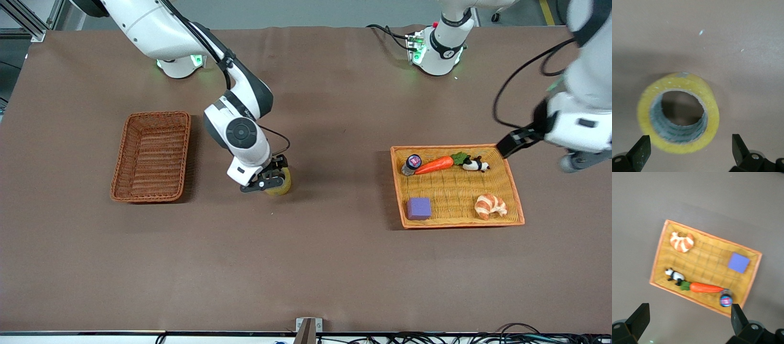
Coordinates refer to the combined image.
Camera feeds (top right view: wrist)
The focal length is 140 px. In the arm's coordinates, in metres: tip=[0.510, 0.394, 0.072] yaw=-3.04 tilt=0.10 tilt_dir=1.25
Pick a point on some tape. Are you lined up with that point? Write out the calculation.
Tape: pixel (679, 117)
Where the gripper would land: (695, 114)
Offset right in the image: about -0.026 m
Offset up in the image: about -0.004 m
Image right, in the arm's axes = (cos(yaw), sin(yaw)) = (cos(-3.04), sin(-3.04)) = (-0.995, -0.101)
Image up, in the arm's axes = (-sin(yaw), cos(yaw)) = (0.101, -0.995)
Move = offset right * image right + offset up * image up = -0.026 * (-0.995, -0.101) + (-0.004) * (0.101, -0.995) = (0.025, 0.007) m
Goal = tip + move = (0.510, 0.394) + (0.025, 0.007) = (0.535, 0.401) m
Length of the move = sqrt(0.025^2 + 0.007^2) = 0.026 m
Lined up (within 0.02 m)? 0.026 >= 0.02, so no
